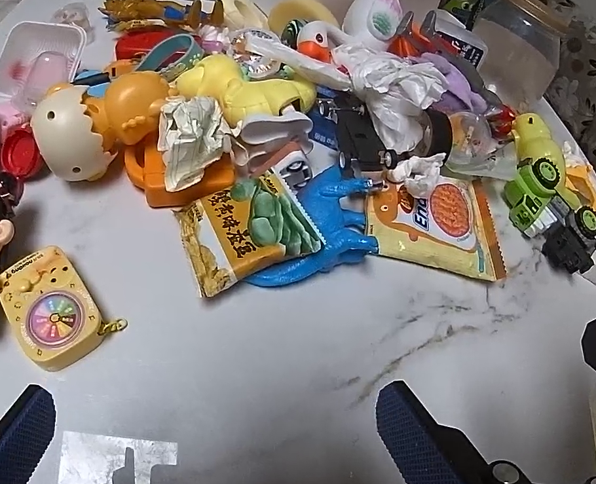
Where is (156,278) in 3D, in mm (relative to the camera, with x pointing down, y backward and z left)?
(20, -215, 79)

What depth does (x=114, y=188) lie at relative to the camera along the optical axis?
0.800 ft

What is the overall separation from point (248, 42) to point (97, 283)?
0.616 feet

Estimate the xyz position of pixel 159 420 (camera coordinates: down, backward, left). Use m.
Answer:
(0.086, -0.172, 0.065)

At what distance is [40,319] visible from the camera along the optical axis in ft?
0.550

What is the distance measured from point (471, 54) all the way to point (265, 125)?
24.6 cm

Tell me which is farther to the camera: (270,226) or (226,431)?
(270,226)

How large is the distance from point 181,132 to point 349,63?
14.3 cm

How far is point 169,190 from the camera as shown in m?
0.213

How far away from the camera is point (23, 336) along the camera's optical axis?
160 mm

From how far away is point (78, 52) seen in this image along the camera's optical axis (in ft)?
0.862

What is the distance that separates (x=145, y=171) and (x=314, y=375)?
6.06 inches

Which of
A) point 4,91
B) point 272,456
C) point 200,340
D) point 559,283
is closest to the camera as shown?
point 272,456

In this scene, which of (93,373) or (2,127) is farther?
(2,127)

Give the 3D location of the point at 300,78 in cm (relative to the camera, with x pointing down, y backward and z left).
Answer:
(-11.9, -27.8, -0.6)

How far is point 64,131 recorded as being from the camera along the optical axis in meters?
0.197

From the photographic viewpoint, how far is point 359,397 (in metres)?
0.203

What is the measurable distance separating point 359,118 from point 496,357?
7.30 inches

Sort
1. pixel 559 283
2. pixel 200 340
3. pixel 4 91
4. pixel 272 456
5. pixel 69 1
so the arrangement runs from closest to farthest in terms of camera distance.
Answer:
pixel 272 456, pixel 200 340, pixel 4 91, pixel 559 283, pixel 69 1

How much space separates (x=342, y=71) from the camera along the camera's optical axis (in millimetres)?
273

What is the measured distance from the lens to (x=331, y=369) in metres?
0.209

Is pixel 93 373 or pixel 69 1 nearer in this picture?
pixel 93 373

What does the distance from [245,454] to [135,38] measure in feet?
1.111
